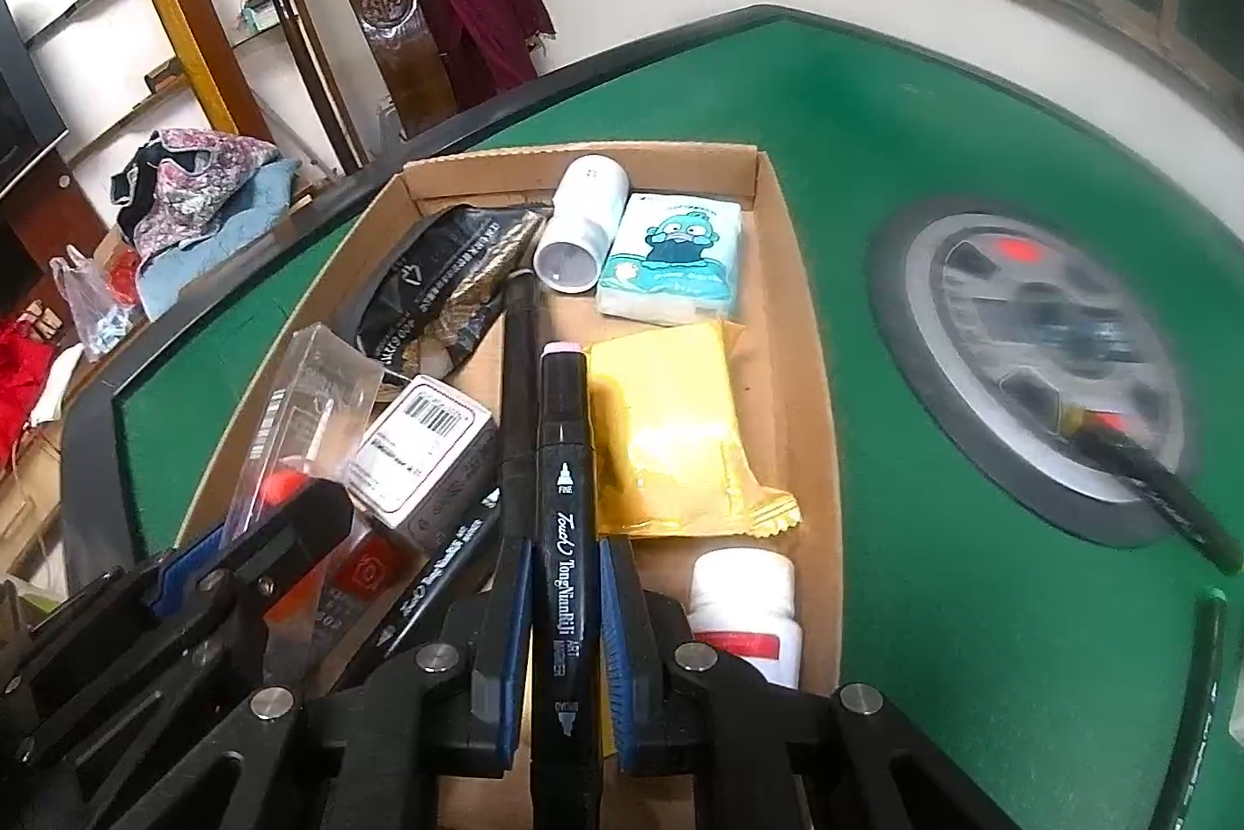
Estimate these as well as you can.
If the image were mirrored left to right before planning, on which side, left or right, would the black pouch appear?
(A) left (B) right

B

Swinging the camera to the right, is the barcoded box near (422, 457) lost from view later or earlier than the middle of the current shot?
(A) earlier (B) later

A

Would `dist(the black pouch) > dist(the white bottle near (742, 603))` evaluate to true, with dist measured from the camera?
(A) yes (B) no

A

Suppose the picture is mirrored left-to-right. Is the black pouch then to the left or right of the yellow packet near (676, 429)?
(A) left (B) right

B

